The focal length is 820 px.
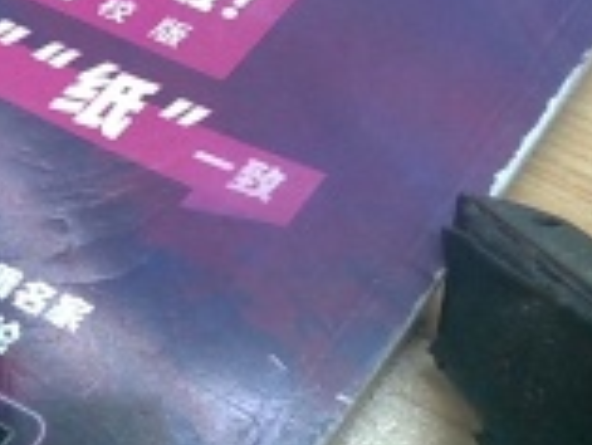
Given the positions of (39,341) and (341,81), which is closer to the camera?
(39,341)

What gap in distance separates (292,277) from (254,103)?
28mm

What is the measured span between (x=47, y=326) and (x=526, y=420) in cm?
5.5

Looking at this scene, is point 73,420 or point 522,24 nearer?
point 73,420

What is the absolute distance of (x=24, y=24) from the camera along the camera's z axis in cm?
12.4

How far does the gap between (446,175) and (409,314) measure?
0.022 metres

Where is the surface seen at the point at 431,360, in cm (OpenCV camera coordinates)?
(1.7, 1.8, 11.1)

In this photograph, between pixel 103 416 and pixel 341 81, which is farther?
pixel 341 81

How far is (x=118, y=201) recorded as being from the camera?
0.109 metres

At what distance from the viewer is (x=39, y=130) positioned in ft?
0.375

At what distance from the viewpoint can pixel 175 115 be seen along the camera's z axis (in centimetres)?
11.7

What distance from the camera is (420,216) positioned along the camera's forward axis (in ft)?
0.367

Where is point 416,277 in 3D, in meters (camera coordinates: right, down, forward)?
(0.014, 0.007, 0.107)

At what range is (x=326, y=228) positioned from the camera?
110mm

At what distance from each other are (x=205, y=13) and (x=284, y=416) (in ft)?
0.210

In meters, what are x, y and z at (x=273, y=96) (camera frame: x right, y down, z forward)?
(-0.004, -0.018, 0.120)

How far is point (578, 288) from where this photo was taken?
0.248 feet

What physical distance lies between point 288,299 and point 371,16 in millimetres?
49

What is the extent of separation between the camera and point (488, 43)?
12.8cm

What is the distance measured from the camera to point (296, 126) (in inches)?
4.64
